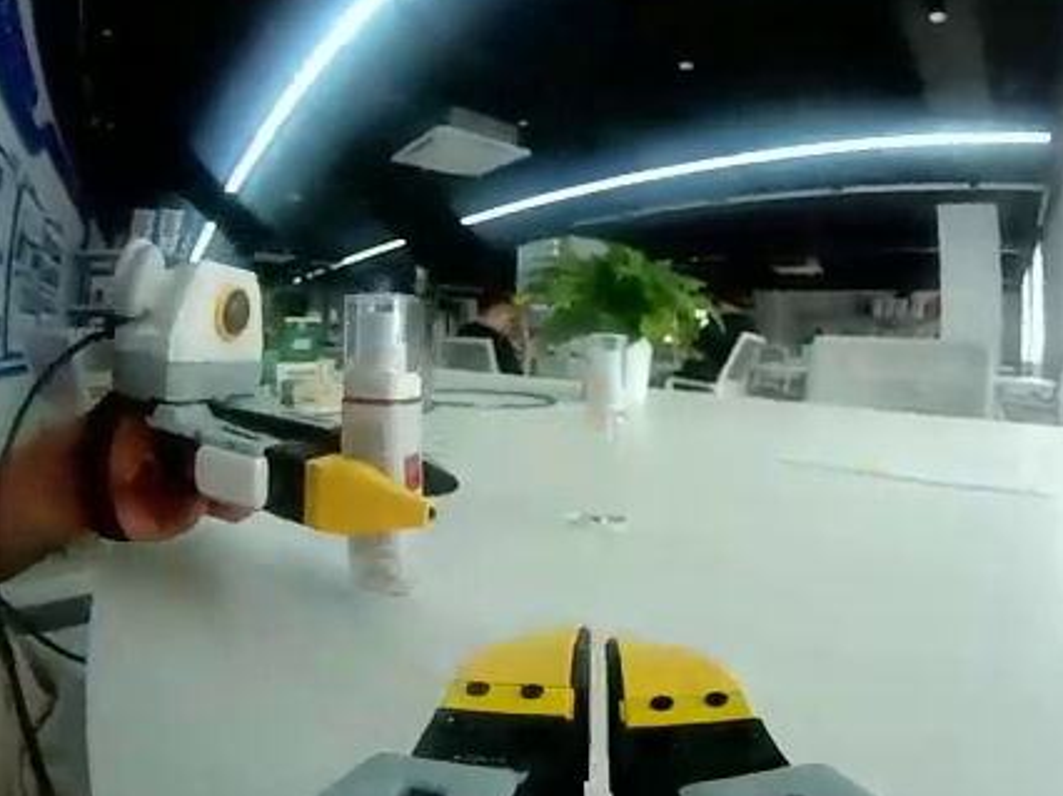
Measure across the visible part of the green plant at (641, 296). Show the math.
True size ≈ 35.6 cm
Endpoints: (529, 288), (711, 302)
Apparent size = √((711 - 529)² + (302 - 288)²) = 183 px
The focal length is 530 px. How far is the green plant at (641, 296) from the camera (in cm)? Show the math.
Depth = focal length × true size / apparent size = 530 × 35.6 / 183 = 103.1 cm
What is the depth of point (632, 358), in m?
1.033
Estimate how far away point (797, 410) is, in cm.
101.8
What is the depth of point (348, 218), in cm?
495.4
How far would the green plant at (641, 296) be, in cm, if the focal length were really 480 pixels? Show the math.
Depth = focal length × true size / apparent size = 480 × 35.6 / 183 = 93.4 cm
